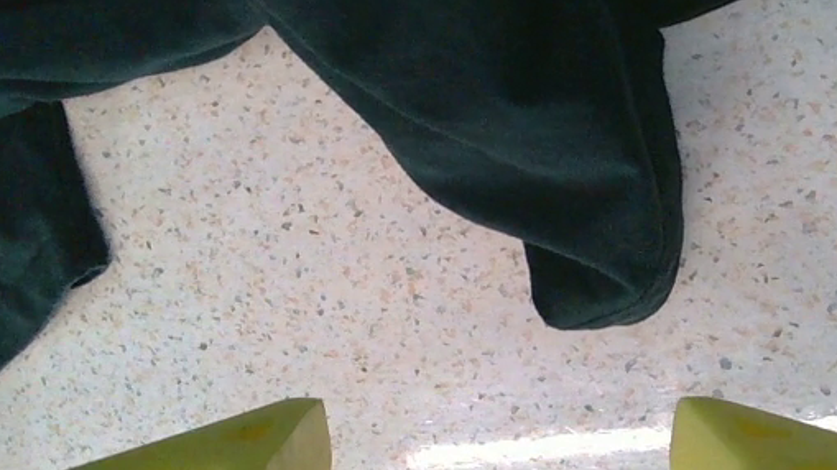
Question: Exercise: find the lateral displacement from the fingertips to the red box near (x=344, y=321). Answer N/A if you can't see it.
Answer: N/A

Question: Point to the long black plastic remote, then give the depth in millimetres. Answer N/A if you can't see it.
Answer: N/A

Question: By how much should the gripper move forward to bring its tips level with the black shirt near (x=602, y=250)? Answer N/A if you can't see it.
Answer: Around 69 millimetres

